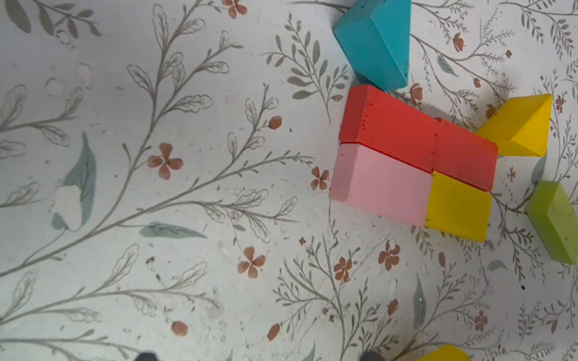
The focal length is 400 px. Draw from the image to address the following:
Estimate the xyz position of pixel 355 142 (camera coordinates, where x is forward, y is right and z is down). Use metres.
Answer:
(0.208, 0.034, -0.019)

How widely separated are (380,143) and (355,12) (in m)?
0.065

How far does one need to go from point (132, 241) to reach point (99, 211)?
0.018 meters

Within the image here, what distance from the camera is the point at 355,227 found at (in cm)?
22.6

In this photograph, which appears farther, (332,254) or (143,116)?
(332,254)

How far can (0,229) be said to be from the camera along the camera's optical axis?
0.453 feet

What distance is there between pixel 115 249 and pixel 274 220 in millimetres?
74

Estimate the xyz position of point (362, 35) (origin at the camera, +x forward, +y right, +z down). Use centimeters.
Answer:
(19.6, 3.6, -6.9)

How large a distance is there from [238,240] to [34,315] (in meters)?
0.085

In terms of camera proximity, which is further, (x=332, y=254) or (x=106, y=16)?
(x=332, y=254)

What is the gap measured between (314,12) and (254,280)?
0.131m

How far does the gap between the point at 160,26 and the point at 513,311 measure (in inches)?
12.17

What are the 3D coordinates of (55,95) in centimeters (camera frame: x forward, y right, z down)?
(14.4, -8.9, -3.0)

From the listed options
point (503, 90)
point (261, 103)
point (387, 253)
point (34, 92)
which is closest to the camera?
point (34, 92)

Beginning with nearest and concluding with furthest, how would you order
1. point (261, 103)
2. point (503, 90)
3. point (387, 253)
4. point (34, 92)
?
point (34, 92) < point (261, 103) < point (387, 253) < point (503, 90)

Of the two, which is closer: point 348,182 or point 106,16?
point 106,16

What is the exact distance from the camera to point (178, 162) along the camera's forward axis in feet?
0.560

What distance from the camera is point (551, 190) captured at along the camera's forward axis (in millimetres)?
314

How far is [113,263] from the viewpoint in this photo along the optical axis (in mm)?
160

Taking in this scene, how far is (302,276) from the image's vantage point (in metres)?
0.210

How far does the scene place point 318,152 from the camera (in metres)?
0.210

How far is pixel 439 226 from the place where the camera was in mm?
241

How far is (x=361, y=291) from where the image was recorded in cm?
23.2
